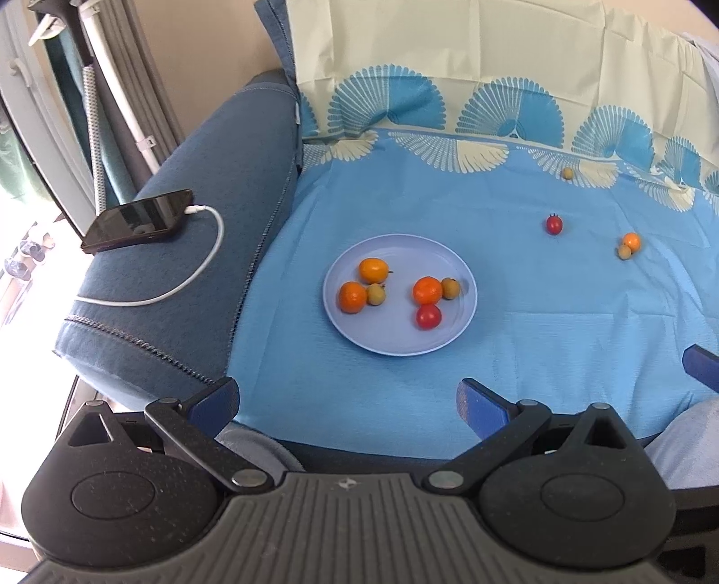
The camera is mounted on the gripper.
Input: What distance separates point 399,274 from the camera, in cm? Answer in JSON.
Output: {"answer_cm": 43.6}
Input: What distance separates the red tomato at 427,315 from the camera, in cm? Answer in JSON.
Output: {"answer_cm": 37.6}
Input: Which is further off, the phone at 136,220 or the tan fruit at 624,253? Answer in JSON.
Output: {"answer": "tan fruit"}
